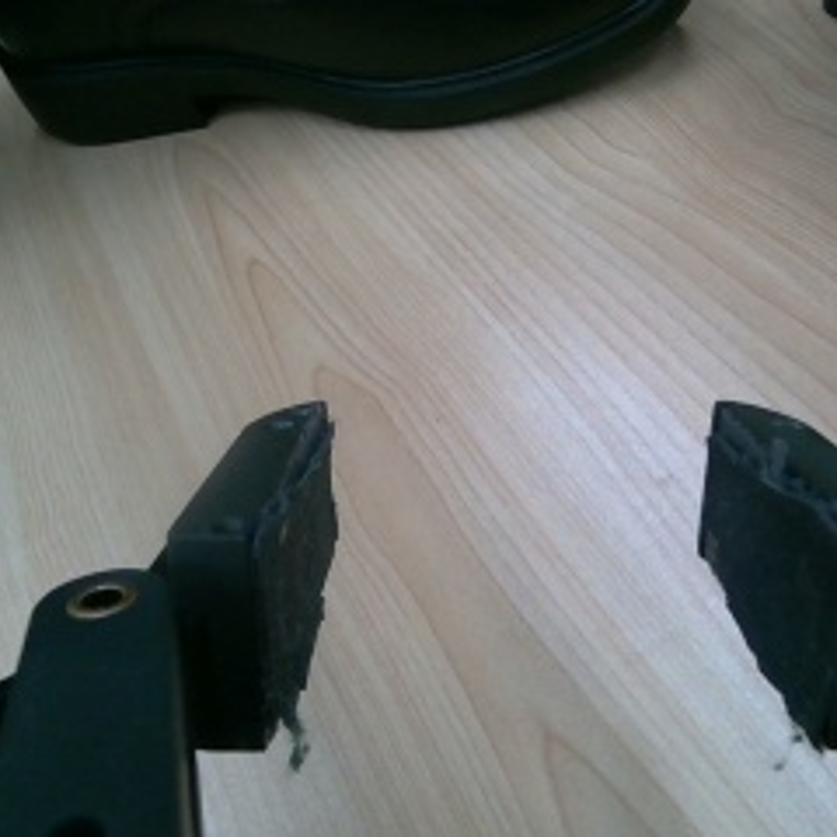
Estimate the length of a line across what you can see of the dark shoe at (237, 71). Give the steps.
True size ≈ 23.7 cm
Opposite edges: (5, 71), (594, 71)
Apparent size = 594 − 5 = 589 px
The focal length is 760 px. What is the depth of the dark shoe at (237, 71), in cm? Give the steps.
Depth = focal length × true size ÷ apparent size = 760 × 23.7 ÷ 589 = 30.6 cm
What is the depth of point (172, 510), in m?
0.22
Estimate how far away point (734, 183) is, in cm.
24.4
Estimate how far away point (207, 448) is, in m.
0.23
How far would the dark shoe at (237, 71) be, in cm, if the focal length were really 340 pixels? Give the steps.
Depth = focal length × true size ÷ apparent size = 340 × 23.7 ÷ 589 = 13.7 cm
